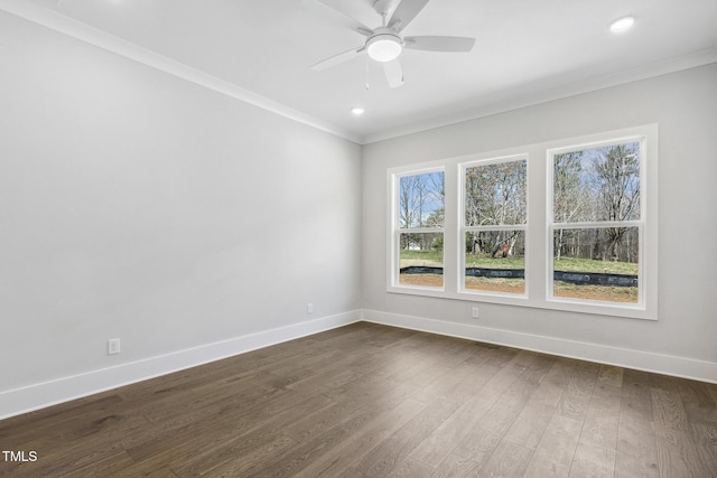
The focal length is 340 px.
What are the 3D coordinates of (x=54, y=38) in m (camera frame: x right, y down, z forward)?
(-2.26, -1.49, 2.53)

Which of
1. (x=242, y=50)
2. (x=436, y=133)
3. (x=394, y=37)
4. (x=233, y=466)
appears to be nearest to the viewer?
(x=233, y=466)

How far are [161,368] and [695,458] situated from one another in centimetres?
384

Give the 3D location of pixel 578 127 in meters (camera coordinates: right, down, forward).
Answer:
(2.31, -1.17, 3.57)

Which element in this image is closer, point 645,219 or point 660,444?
point 660,444

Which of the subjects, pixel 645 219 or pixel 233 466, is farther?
pixel 645 219

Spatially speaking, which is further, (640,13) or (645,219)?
(645,219)

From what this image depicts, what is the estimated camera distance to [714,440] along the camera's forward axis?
6.79 ft

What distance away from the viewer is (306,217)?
4484mm

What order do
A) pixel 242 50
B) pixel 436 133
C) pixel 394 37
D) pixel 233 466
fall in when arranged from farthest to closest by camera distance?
pixel 436 133 > pixel 242 50 > pixel 394 37 > pixel 233 466

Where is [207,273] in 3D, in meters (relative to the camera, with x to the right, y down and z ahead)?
(-1.51, 0.35, 3.42)

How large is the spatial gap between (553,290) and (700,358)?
4.06ft

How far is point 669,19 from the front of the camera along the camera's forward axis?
2.53 m

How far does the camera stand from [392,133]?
4992 millimetres

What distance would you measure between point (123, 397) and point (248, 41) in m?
3.00

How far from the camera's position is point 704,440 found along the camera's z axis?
2070 mm

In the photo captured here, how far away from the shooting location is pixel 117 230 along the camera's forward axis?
2826 millimetres

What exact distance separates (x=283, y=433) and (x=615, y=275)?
3.46m

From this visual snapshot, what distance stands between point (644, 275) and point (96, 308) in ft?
15.9

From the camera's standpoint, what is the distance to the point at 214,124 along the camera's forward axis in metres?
3.50

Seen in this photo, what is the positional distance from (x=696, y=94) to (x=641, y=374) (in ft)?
8.35

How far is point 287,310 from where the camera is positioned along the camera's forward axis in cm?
423

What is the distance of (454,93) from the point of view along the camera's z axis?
381 centimetres
